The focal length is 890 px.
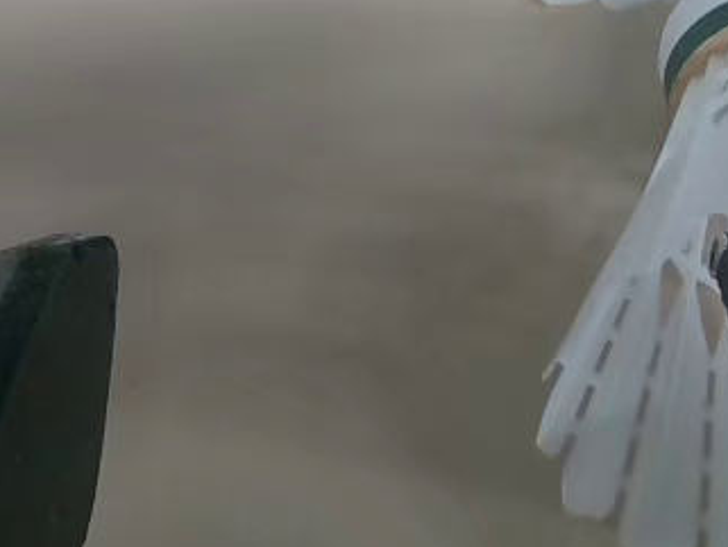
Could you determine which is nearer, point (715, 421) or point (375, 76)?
point (715, 421)

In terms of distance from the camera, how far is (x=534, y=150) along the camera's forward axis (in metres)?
0.140

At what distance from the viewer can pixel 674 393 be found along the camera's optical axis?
115 millimetres

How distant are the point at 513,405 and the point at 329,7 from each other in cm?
8.7

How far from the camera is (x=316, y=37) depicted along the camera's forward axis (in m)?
0.163

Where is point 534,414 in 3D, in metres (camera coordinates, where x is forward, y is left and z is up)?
(0.117, -0.022, -0.018)

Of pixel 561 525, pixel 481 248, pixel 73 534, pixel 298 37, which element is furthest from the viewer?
pixel 298 37

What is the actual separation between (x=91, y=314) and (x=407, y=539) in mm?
49

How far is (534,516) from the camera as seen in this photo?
111 millimetres

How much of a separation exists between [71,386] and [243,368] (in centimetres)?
4.7

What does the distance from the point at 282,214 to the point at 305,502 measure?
1.87 inches

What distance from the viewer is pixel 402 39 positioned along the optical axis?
6.25 inches

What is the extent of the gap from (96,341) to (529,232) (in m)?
0.068

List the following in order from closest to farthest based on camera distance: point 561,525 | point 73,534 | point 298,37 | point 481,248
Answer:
point 73,534 → point 561,525 → point 481,248 → point 298,37

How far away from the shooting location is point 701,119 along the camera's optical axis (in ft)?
0.397

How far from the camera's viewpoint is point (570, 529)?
110 millimetres

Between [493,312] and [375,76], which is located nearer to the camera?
[493,312]

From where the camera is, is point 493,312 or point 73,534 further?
point 493,312

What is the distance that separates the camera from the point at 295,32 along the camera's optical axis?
165 millimetres

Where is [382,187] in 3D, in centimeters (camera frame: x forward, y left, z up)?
(14.2, -0.3, 1.4)

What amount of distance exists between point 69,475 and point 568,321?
70mm

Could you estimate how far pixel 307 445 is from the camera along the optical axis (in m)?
0.119

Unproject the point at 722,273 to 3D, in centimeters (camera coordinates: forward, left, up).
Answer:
(10.2, -4.0, 0.0)
